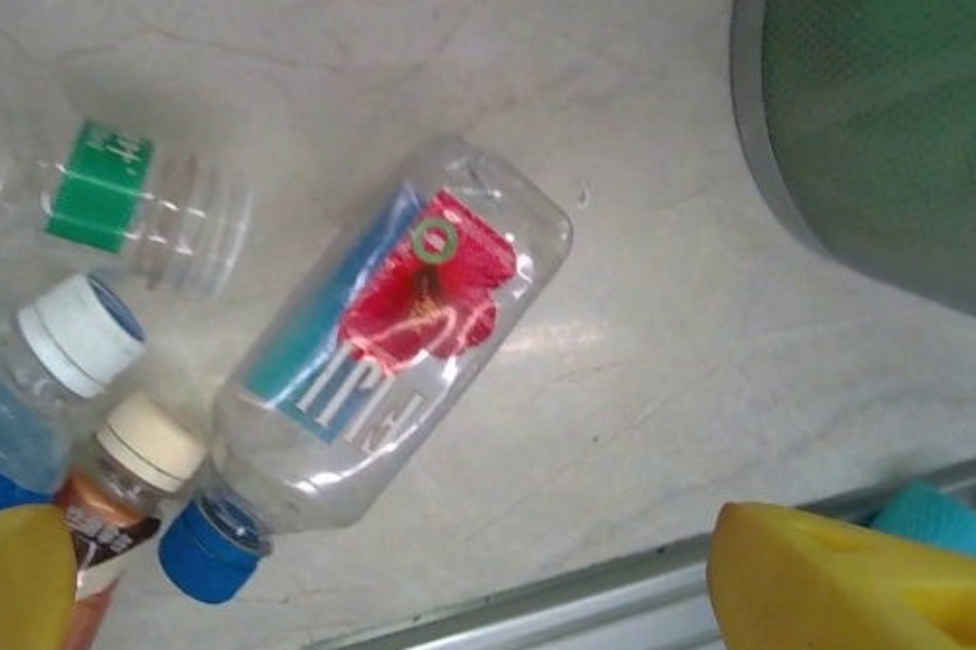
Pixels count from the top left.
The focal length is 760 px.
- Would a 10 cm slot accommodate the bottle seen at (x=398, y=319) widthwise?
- Yes.
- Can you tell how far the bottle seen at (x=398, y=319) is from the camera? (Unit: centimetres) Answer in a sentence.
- In camera coordinates, the bottle seen at (x=398, y=319) has a depth of 21.7 cm.
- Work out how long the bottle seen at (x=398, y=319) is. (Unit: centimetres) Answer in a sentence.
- In real life, the bottle seen at (x=398, y=319) is about 16.2 cm long.
